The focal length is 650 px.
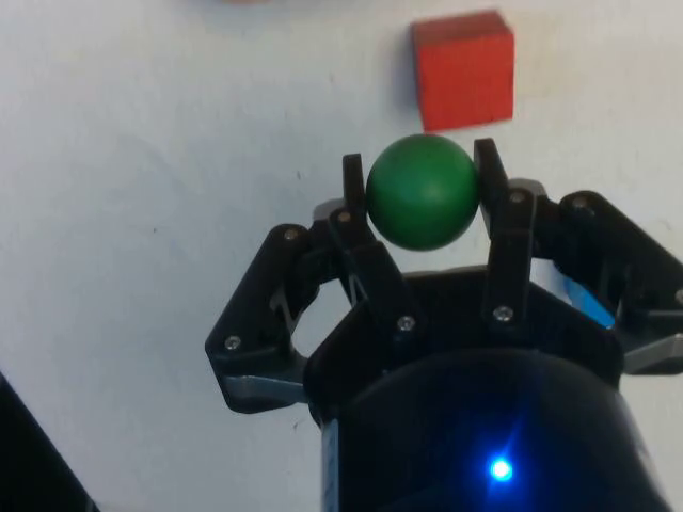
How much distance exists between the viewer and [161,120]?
16.33 inches

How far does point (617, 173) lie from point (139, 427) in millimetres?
444

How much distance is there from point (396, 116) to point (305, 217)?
0.313ft

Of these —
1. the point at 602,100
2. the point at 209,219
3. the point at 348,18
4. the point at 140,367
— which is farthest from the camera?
the point at 140,367

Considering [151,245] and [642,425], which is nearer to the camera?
[151,245]

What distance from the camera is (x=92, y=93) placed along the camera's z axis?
1.329ft

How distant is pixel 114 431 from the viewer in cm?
58.8

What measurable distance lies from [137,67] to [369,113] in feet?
0.473

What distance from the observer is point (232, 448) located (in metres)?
0.600

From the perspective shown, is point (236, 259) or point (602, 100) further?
point (236, 259)

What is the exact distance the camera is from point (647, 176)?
438 mm

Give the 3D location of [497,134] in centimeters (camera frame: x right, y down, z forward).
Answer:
(9.9, -8.6, 42.0)

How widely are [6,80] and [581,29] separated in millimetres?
346

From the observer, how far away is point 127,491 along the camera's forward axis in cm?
63.8

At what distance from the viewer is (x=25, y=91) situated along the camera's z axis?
0.404 meters

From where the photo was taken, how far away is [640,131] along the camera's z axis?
0.419m

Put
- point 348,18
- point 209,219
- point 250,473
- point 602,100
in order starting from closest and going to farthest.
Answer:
point 348,18
point 602,100
point 209,219
point 250,473

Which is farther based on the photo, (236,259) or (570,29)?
(236,259)

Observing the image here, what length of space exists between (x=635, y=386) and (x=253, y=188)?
1.181ft

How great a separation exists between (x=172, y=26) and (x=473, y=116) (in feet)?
0.598

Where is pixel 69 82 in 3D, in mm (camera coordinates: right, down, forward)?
(-168, -113, 401)

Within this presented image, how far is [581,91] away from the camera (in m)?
0.403

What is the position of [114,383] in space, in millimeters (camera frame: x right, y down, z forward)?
(-193, 98, 552)
